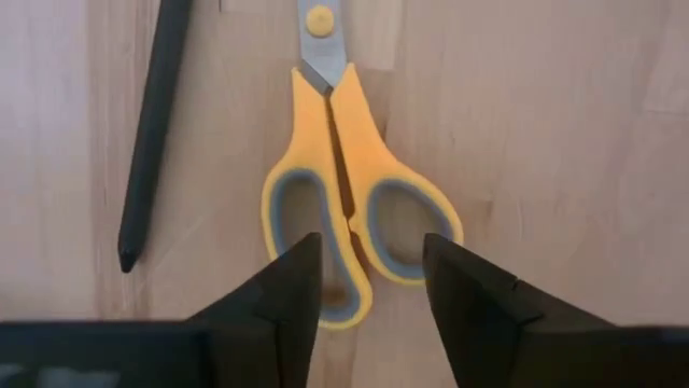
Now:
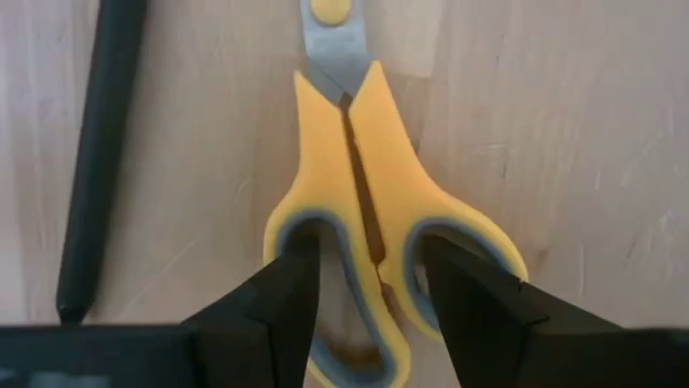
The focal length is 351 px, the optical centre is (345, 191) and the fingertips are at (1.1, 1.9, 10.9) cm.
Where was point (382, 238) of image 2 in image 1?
[353, 197]
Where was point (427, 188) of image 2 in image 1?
[385, 156]
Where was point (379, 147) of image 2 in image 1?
[351, 124]
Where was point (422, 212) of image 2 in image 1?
[382, 177]
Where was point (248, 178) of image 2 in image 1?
[257, 154]
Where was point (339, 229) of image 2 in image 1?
[319, 186]
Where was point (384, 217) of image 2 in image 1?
[354, 180]
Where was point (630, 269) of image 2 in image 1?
[559, 219]
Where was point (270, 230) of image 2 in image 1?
[268, 185]
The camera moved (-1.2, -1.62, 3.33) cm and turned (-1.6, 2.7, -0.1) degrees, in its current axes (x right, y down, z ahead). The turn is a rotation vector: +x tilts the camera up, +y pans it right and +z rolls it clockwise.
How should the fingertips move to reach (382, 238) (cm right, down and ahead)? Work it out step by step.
In image 1: (353, 197)
Lens distortion: small
With the camera's turn undone = (353, 197) rotated by (1.6, -2.7, 0.1) degrees = (336, 187)
Parallax in y = 187 - 238 = -51 px
Pixels from centre = 187 - 191 = -4 px
Depth = (focal length * move down - pixels from centre * move ahead) / parallax = (351 * (-1.62) - (-4) * 3.33) / (-51) = (-568.62 - (-13.32)) / (-51) = -555.3 / (-51) = 10.9 cm
Right of the camera = (x - centre x) * depth / focal length = (382 - 345) * 10.9 / 351 = 1.1 cm
Down from the camera = (y - centre y) * depth / focal length = (238 - 191) * 10.9 / 351 = 1.5 cm
From the fingertips = (right, down, depth) - fingertips = (1.1, 1.5, 10.9) - (1.1, 1.9, 10.9) = (0.0, -0.4, 0.0) cm
Between the fingers? yes
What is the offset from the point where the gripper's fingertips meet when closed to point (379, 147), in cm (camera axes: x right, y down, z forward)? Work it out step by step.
In image 1: (351, 124)
Lens distortion: small
With the camera's turn undone = (351, 124) rotated by (1.6, -2.7, 0.1) degrees = (335, 114)
Parallax in x = 335 - 379 = -44 px
Pixels from centre = 335 - 345 = -10 px
Depth = (focal length * move right - pixels from centre * move ahead) / parallax = (351 * (-1.2) - (-10) * 3.33) / (-44) = (-421.2 - (-33.3)) / (-44) = -387.9 / (-44) = 8.8 cm
Right of the camera = (x - centre x) * depth / focal length = (379 - 345) * 8.8 / 351 = 0.9 cm
Down from the camera = (y - centre y) * depth / focal length = (147 - 191) * 8.8 / 351 = -1.1 cm
From the fingertips = (right, down, depth) - fingertips = (0.9, -1.1, 8.8) - (1.1, 1.9, 10.9) = (-0.2, -3.0, -2.1) cm
Between the fingers? no
